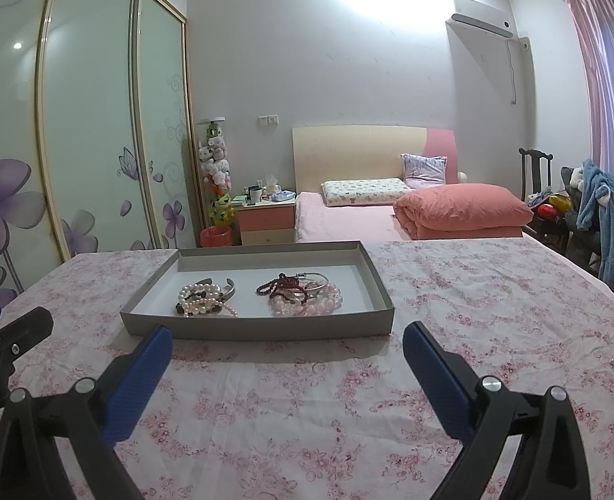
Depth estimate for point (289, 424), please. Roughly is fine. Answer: 0.2 m
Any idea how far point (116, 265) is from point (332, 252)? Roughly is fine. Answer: 0.4 m
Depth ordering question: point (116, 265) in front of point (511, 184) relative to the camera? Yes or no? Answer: yes
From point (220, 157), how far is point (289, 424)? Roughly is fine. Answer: 2.2 m
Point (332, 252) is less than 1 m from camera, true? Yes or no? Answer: yes
